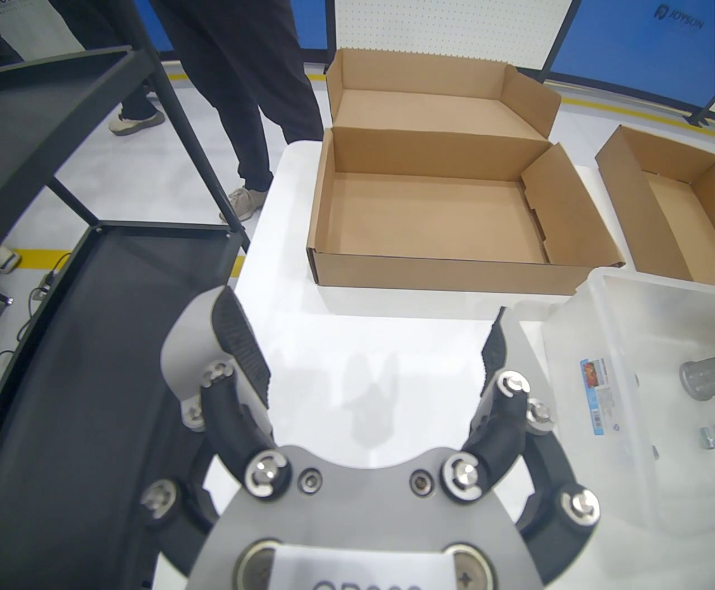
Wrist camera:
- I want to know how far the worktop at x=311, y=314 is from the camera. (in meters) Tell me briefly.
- Looking through the camera, the worktop at x=311, y=314 is about 0.288 m away.
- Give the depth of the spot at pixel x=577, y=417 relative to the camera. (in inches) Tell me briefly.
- The camera is separated from the spot at pixel x=577, y=417 by 8.5 in.
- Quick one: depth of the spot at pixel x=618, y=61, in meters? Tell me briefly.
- The spot at pixel x=618, y=61 lies at roughly 1.584 m from the camera.
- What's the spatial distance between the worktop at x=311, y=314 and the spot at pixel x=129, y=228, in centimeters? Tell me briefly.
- The worktop at x=311, y=314 and the spot at pixel x=129, y=228 sit about 59.6 cm from each other.
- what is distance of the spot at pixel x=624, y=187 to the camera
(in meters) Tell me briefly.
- The camera is separated from the spot at pixel x=624, y=187 by 0.366 m.
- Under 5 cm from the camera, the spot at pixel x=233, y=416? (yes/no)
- No
